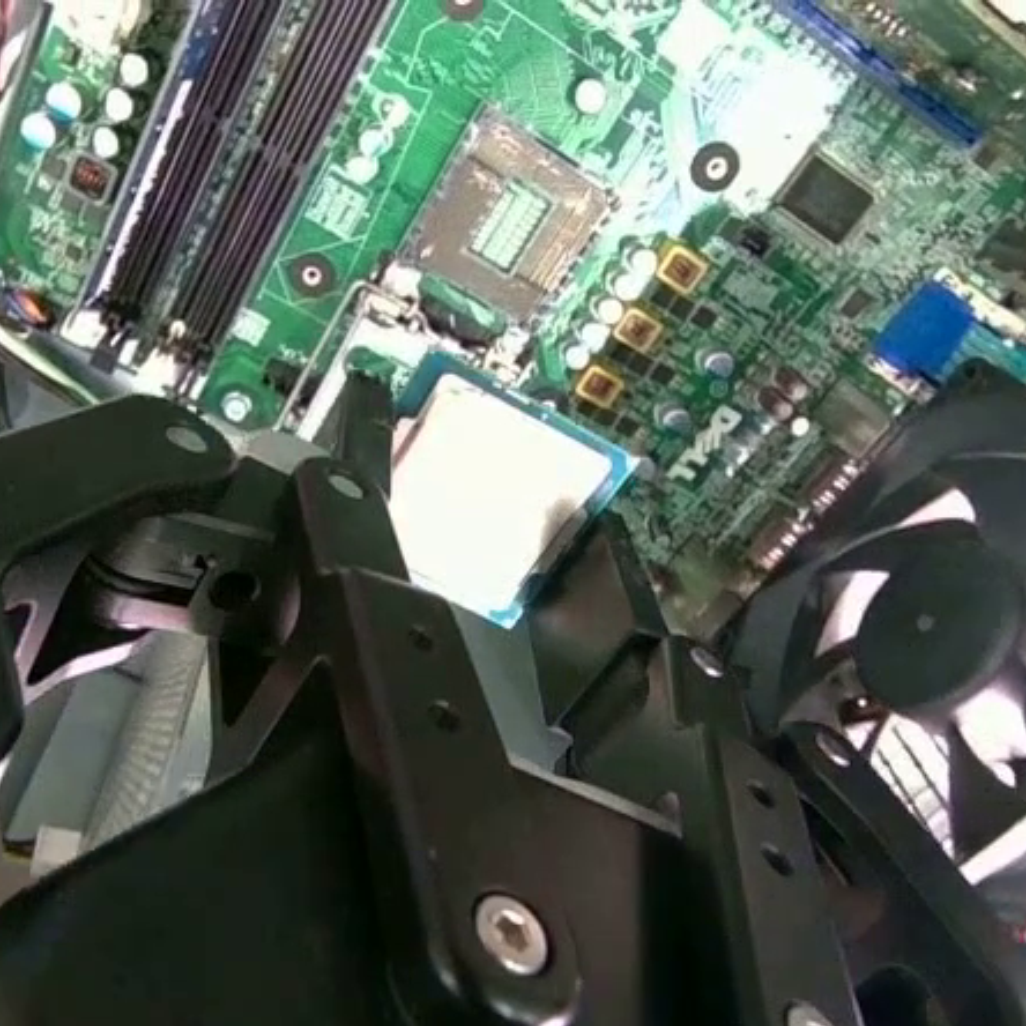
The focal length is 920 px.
The open socket is roughly 4.1 centimeters across.
Measured from the camera, the cpu is 14.8 centimeters away.
The segment joining the green motherboard at (779, 324) and the cpu at (507, 491) has a length of 14.2 centimeters.
